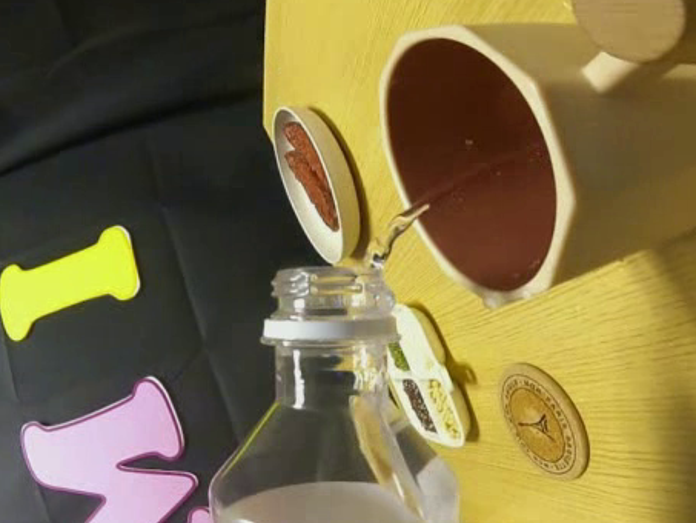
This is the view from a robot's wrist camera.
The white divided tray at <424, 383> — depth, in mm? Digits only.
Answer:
447
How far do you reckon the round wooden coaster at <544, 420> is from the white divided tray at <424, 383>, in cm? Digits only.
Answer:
16.2
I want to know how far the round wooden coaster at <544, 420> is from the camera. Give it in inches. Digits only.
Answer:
11.7
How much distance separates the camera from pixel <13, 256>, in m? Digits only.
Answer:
0.811
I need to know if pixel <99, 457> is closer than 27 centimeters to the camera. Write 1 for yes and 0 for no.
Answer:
0
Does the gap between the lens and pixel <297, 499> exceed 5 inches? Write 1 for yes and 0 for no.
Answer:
0
